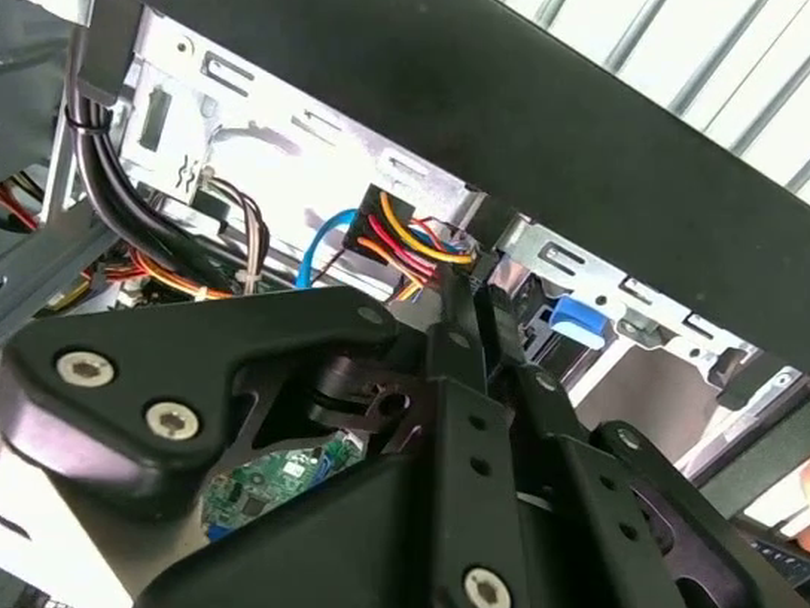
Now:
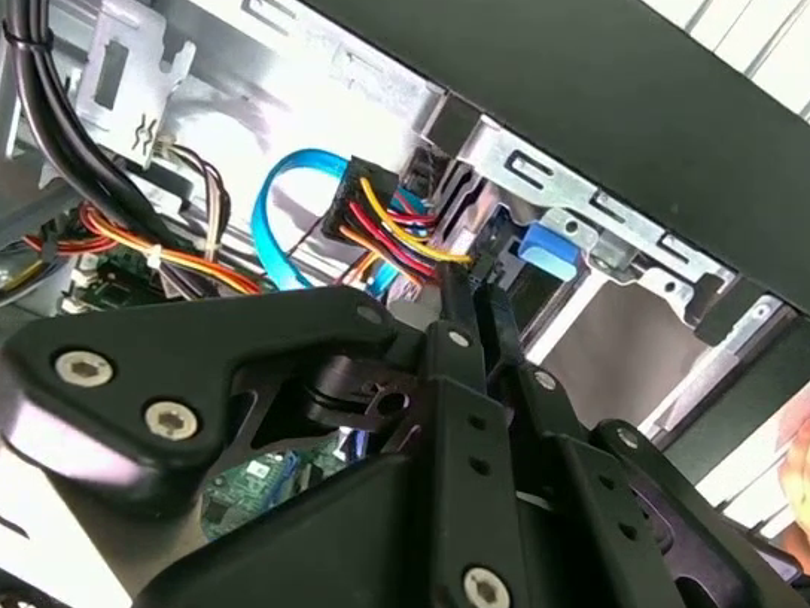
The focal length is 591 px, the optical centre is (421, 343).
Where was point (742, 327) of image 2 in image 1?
[764, 392]
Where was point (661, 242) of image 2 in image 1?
[687, 320]
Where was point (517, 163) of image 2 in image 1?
[550, 253]
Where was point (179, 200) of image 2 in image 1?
[217, 223]
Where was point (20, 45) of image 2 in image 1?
[80, 130]
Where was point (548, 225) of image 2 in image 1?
[578, 299]
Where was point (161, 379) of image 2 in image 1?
on the gripper
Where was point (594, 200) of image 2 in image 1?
[623, 284]
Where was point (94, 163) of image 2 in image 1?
[145, 219]
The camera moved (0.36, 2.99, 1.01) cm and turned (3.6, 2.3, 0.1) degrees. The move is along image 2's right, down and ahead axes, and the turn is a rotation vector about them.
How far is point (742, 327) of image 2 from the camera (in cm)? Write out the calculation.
Match in image 1: (764, 392)
Lens distortion: small
Without the rotation = (764, 392) rotated by (-3.6, -2.3, -0.1) degrees = (735, 428)
Shift in y = 428 - 327 = 101 px
Pixels from centre = 428 - 343 = 85 px
Depth = (focal length × move down - pixels from centre × move ahead) / shift = (591 × 2.99 - 85 × 1.01) / 101 = (1767.09 - 85.85) / 101 = 1681.24 / 101 = 16.6 cm
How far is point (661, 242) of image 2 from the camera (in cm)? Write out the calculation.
Match in image 1: (687, 320)
Lens distortion: small
Without the rotation = (687, 320) rotated by (-3.6, -2.3, -0.1) degrees = (659, 357)
Shift in y = 357 - 242 = 115 px
Pixels from centre = 357 - 343 = 14 px
Depth = (focal length × move down - pixels from centre × move ahead) / shift = (591 × 2.99 - 14 × 1.01) / 115 = (1767.09 - 14.14) / 115 = 1752.95 / 115 = 15.2 cm
